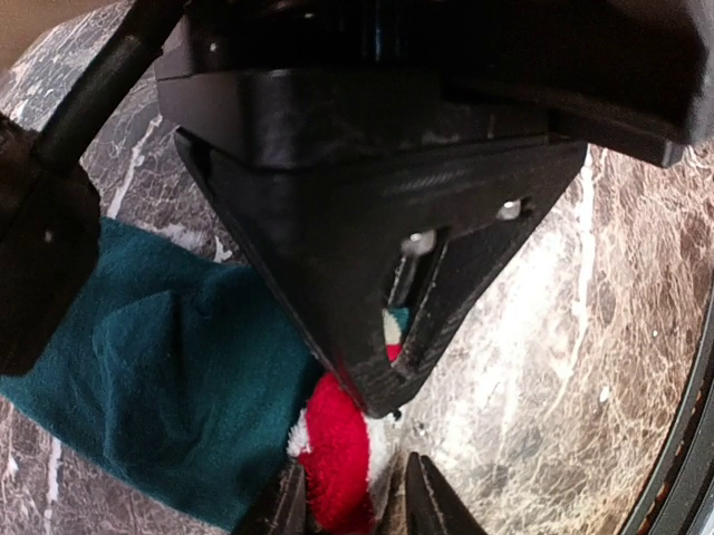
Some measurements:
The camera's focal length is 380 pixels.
To center the dark green cloth sock on the tool axis, the gripper moves 50 millimeters to the left and 17 millimeters up.
